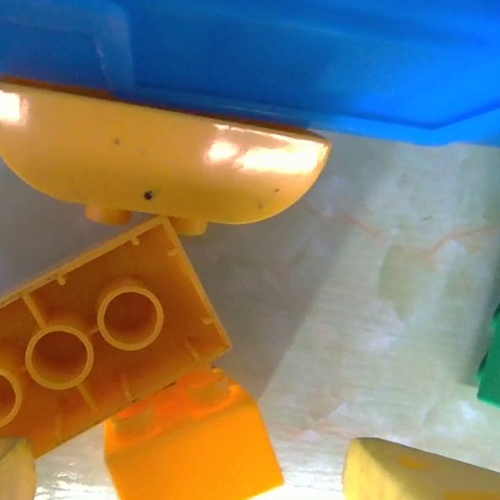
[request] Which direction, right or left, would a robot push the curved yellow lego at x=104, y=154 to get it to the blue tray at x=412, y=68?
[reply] right
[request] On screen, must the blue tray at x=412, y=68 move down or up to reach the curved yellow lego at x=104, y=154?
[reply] down
